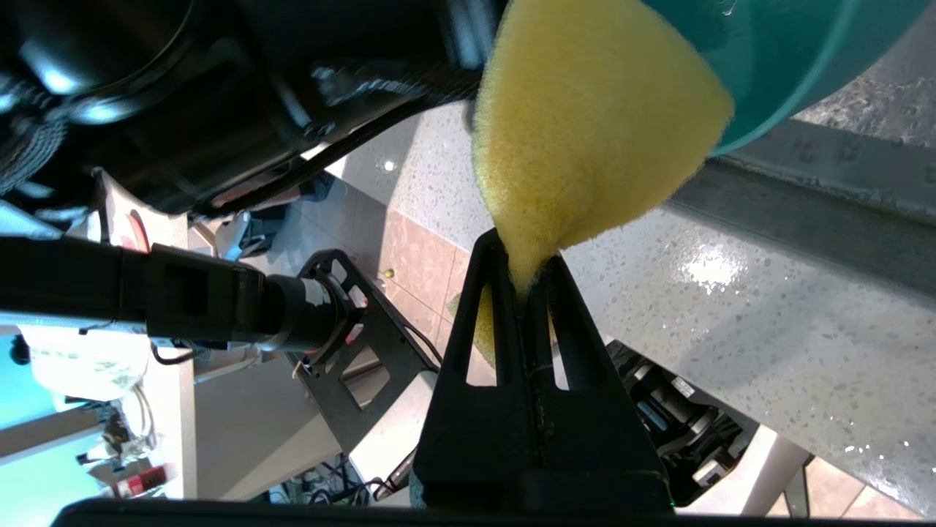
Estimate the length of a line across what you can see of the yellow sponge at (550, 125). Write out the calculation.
Actual span ≈ 5.7 cm
Edge pixels: (476, 176), (681, 36)
Span in the image = sqrt((681 - 476)^2 + (176 - 36)^2) = 248 px
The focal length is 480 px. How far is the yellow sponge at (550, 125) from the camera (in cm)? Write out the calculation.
Distance = focal length * actual span / span in the image = 480 * 5.7 / 248 = 11.0 cm
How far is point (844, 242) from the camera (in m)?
0.286
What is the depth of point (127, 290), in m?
0.372
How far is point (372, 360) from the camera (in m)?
0.562
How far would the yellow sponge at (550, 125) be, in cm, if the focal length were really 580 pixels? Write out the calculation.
Distance = focal length * actual span / span in the image = 580 * 5.7 / 248 = 13.3 cm
